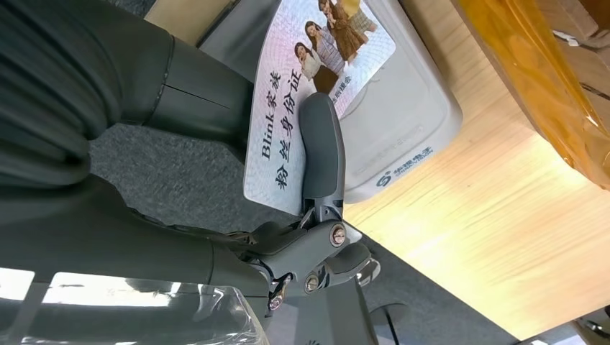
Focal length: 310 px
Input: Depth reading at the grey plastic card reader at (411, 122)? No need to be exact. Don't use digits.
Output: one hundred forty-seven millimetres
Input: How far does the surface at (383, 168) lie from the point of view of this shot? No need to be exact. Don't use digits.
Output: one hundred sixty-three millimetres
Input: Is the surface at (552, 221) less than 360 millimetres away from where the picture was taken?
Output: yes
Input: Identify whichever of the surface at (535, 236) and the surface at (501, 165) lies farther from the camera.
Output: the surface at (535, 236)
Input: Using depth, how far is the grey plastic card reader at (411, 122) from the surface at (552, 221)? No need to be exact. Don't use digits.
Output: two hundred thirteen millimetres
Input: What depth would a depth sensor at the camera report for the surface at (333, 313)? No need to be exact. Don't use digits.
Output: one thousand forty-one millimetres
